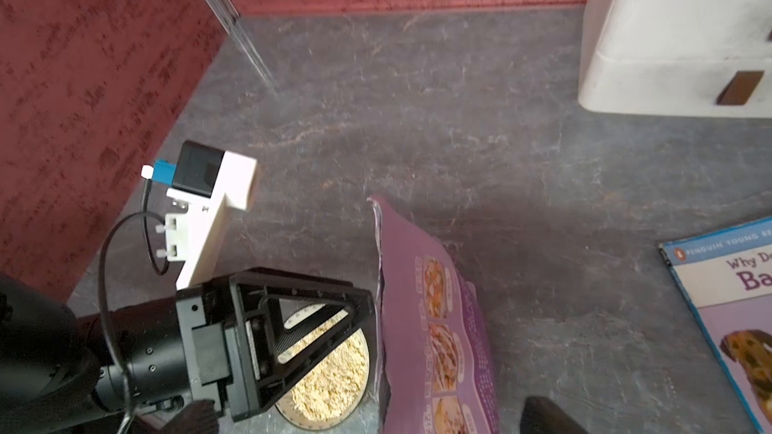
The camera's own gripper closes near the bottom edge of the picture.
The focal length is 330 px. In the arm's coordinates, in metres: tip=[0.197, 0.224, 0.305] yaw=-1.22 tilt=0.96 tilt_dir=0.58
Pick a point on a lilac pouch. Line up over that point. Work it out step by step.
Lilac pouch: at (440, 424)
Going straight down, the gripper lands at: (416, 415)
Error right in the image ≈ 0.009 m
Error up in the image ≈ -0.005 m
Image right, in the arm's axes = (cos(yaw), sin(yaw)) = (cos(-1.22), sin(-1.22)) = (0.344, -0.939)
Image up, in the arm's axes = (-sin(yaw), cos(yaw)) = (0.939, 0.344)
Move = error right × image right + error up × image up = 0.009 × (0.344, -0.939) + (-0.005) × (0.939, 0.344) = (-0.002, -0.010) m
New position = tip + move = (0.197, 0.224) + (-0.002, -0.010) = (0.195, 0.214) m
Length of the move = √((-0.002)² + (-0.010)²) = 0.010 m
Lined up to begin with (within 0.02 m)? 0.010 < 0.02, so yes
